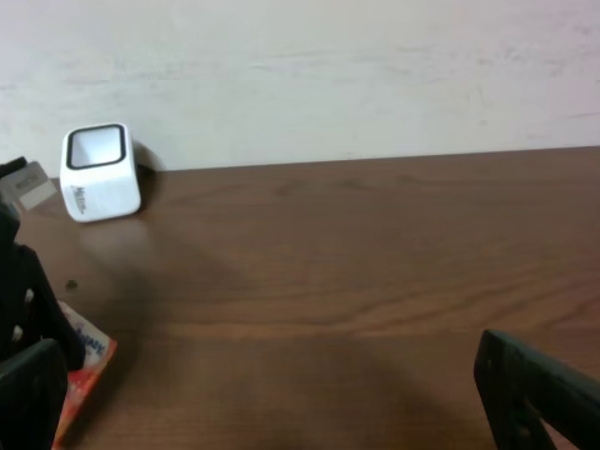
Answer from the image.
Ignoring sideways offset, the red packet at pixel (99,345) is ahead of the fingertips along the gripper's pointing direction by 13.3 cm.
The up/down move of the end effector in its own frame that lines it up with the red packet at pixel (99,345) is 11.0 cm down.
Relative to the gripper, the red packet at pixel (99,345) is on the left.
